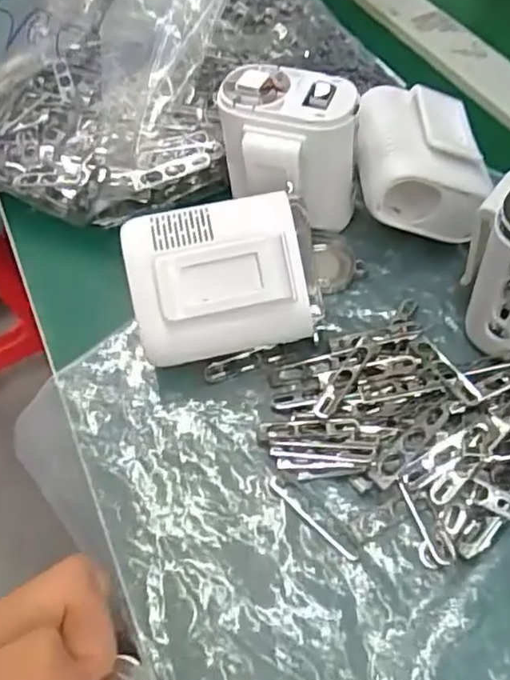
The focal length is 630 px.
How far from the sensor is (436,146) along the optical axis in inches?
11.24

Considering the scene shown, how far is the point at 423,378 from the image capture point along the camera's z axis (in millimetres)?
277

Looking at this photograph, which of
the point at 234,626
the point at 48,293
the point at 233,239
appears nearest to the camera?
the point at 234,626

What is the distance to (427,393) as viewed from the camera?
0.895 ft

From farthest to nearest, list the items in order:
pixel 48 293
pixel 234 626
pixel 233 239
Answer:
pixel 48 293 → pixel 233 239 → pixel 234 626

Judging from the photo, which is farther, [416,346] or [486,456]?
[416,346]

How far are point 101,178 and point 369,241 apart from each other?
0.145m

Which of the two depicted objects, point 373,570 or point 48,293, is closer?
point 373,570

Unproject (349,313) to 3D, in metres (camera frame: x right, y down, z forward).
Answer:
(0.047, -0.013, 0.310)

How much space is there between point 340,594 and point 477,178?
19.2 cm

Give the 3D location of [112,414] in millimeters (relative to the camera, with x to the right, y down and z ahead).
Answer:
(-64, 32, 292)

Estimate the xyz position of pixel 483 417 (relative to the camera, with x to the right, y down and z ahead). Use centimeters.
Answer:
(9.4, 3.1, 26.0)

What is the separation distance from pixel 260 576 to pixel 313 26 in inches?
12.46

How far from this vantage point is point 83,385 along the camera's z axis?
0.301 meters

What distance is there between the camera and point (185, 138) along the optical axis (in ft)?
1.098

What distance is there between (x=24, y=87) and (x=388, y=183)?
0.234 m

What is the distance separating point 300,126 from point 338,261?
0.256 feet

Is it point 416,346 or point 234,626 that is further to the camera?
point 416,346

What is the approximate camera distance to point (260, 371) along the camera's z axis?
0.970 ft

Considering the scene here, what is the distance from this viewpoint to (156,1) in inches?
12.79

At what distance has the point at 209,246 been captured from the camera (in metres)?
0.266

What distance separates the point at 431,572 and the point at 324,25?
12.42 inches

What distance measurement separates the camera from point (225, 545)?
0.843 feet
